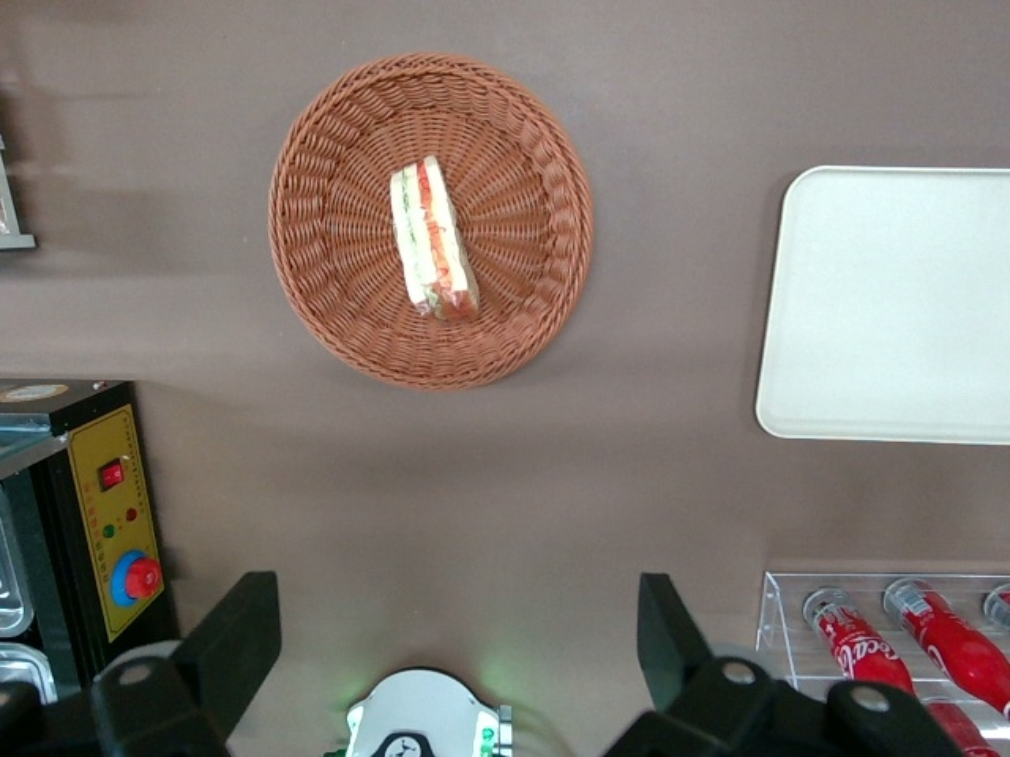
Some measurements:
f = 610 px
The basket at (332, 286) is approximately 29.1 cm in width.
